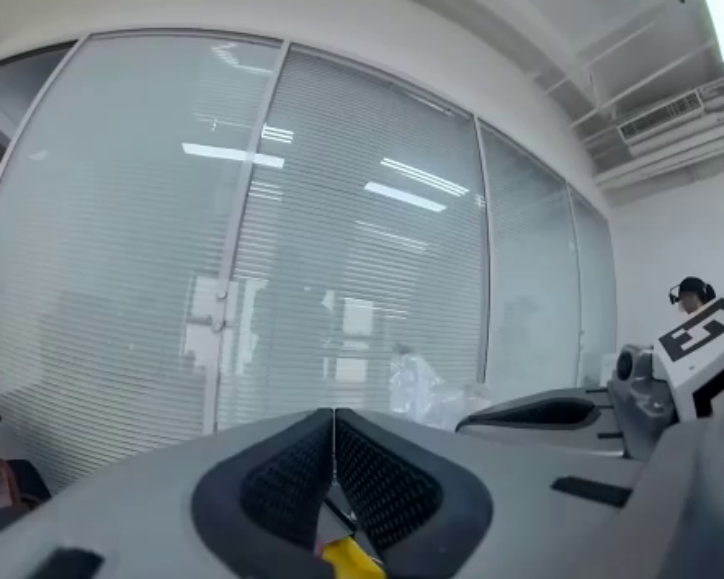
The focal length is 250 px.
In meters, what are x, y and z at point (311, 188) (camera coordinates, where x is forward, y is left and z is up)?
(0.821, 0.174, 0.358)

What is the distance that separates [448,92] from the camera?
3.897 ft

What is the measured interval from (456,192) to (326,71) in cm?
83.4

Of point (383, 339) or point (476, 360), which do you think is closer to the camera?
point (383, 339)

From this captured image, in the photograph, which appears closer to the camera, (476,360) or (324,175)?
(324,175)

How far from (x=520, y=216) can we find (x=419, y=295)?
34.74 inches

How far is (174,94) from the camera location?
2.072ft

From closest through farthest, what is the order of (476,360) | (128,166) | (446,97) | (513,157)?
1. (128,166)
2. (476,360)
3. (446,97)
4. (513,157)

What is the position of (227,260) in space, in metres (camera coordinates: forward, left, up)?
(0.675, 0.404, 0.088)

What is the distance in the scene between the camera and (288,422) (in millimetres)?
92

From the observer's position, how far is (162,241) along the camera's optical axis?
1.981ft

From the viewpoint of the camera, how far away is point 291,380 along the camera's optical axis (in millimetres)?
730

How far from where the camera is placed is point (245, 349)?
26.88 inches

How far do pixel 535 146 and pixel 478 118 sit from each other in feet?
2.086

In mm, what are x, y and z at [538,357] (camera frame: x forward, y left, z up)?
(1246, -1007, -380)

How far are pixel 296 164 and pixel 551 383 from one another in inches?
71.16

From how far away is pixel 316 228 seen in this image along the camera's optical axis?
32.02 inches

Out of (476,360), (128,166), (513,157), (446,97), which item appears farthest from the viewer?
(513,157)

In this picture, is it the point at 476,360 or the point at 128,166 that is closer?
the point at 128,166

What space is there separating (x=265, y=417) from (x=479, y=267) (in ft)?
3.507

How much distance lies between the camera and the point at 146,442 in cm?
51.7

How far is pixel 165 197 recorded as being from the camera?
0.614 m

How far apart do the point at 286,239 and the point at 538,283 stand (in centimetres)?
137.4
